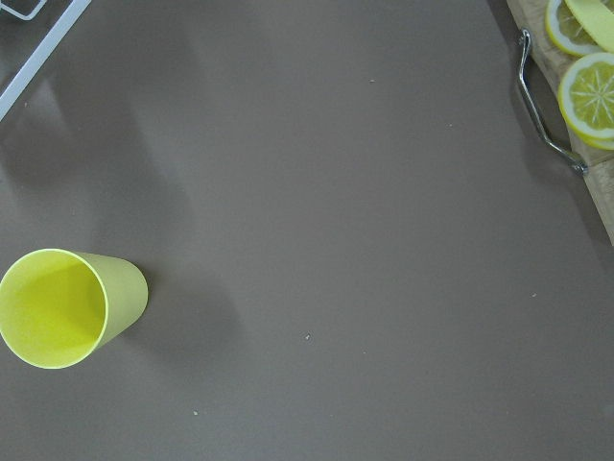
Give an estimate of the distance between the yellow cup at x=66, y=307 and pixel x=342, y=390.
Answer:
22.2 cm
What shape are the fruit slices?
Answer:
Round and flat
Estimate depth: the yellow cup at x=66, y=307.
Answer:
34.3 cm
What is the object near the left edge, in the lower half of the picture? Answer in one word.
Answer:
Cup
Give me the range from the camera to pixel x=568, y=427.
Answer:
33.3 cm
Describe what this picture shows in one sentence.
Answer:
A mostly empty grey surface with a yellow cup on the left, lemon slices on a board with a metal handle at the upper right, and part of a white frame at the upper left.
